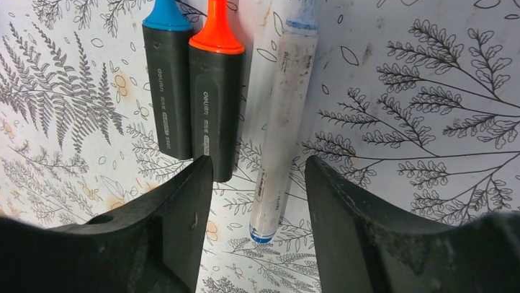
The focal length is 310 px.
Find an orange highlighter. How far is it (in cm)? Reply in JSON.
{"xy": [215, 47], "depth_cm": 13.4}
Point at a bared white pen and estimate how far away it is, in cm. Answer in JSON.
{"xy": [300, 31], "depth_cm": 12.0}
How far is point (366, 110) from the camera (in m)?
0.131
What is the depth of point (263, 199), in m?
0.163
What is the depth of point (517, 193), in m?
0.116
